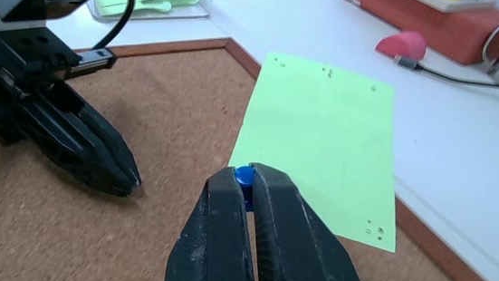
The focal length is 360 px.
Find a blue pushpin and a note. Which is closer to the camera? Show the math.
Blue pushpin: pixel (244, 173), depth ≈ 10.1 cm
Note: pixel (317, 123), depth ≈ 13.3 cm
Depths: 10.1 < 13.3
Closer: blue pushpin
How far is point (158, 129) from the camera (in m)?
0.246
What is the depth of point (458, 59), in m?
0.443
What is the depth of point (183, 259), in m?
0.064
